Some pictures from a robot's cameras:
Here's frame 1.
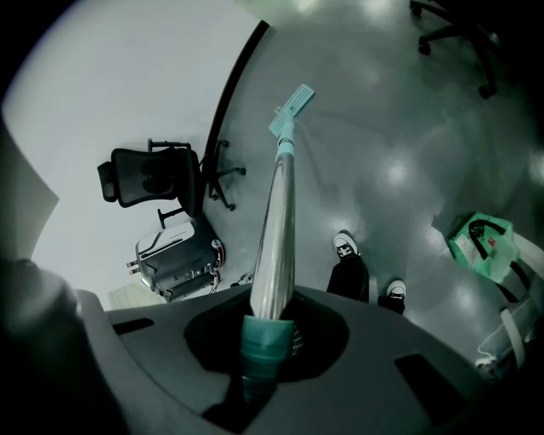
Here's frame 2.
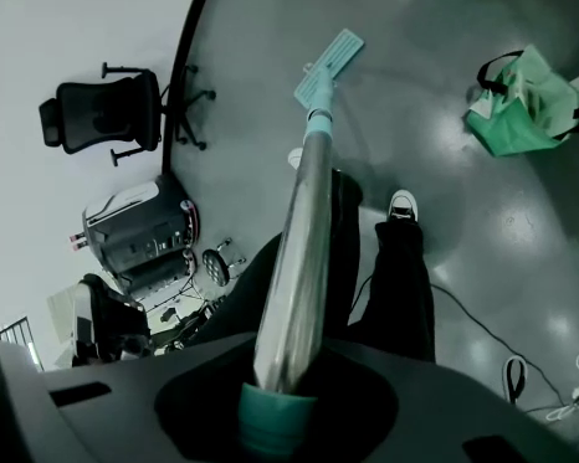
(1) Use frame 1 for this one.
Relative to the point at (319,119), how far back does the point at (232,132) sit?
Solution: 46.1 centimetres
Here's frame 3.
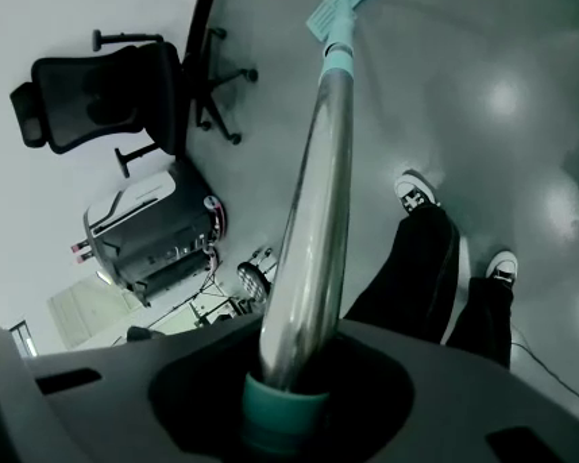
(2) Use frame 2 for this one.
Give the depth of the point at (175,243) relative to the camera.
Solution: 181.6 centimetres
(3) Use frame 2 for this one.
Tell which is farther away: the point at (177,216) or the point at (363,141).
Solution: The point at (177,216)
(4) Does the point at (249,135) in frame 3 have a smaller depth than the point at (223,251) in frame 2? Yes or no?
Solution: Yes
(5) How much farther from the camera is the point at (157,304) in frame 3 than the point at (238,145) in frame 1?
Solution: 123.7 centimetres
